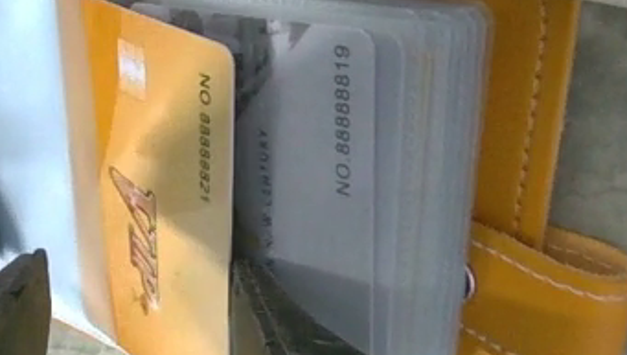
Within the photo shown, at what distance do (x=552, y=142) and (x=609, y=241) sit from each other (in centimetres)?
2.0

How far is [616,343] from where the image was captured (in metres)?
0.133

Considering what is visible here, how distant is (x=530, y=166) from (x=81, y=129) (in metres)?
0.090

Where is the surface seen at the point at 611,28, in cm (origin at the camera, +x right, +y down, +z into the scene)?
(4.1, -2.1, 12.3)

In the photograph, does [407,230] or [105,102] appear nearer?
[407,230]

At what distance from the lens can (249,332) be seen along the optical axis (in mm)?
113

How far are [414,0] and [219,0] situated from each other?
0.033 m

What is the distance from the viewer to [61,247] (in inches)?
7.38

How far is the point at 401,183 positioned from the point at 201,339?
58 millimetres

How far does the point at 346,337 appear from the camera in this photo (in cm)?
14.1

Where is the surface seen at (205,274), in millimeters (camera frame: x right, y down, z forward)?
(-21, 19, 152)

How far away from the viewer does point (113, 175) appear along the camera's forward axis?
16.3 cm

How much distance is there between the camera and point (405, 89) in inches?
4.75

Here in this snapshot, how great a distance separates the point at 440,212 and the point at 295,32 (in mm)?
36

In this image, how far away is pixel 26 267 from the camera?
0.128 meters

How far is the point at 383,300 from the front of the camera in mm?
136

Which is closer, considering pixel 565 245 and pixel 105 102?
pixel 565 245

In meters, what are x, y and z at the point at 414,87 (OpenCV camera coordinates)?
(0.014, -0.013, 0.121)

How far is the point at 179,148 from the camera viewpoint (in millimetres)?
145
